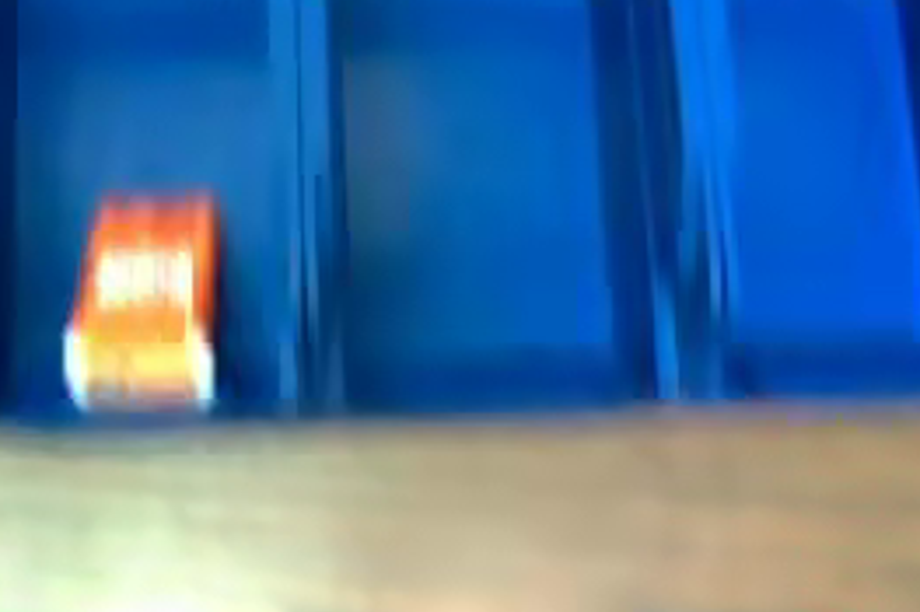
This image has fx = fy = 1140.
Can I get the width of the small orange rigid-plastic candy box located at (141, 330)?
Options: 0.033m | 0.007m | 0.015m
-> 0.033m
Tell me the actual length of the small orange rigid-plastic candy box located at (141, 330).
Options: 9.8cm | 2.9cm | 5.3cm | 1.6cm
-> 5.3cm
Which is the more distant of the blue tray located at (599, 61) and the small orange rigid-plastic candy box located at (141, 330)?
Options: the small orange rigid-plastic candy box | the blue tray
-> the blue tray
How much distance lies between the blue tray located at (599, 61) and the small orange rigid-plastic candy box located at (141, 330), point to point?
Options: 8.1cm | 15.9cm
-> 15.9cm
